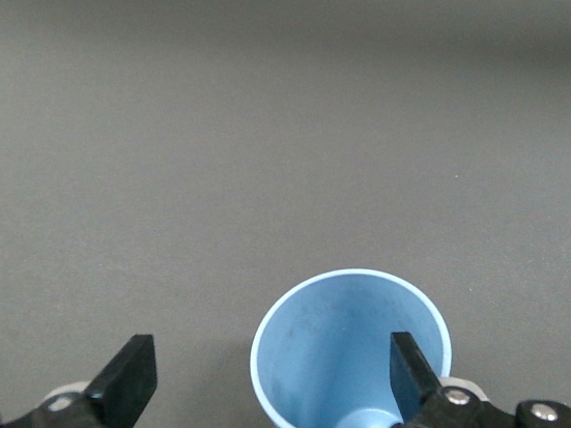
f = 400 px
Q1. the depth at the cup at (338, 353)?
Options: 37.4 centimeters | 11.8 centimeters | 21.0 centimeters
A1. 21.0 centimeters

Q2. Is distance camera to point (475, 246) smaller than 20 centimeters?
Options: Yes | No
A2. No

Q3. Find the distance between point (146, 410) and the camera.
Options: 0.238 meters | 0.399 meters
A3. 0.238 meters

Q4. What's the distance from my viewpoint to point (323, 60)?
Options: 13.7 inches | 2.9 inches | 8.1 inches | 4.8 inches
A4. 13.7 inches

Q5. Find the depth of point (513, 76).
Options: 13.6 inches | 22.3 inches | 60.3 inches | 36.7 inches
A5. 13.6 inches

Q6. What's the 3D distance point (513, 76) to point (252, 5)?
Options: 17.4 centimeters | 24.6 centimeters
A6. 24.6 centimeters

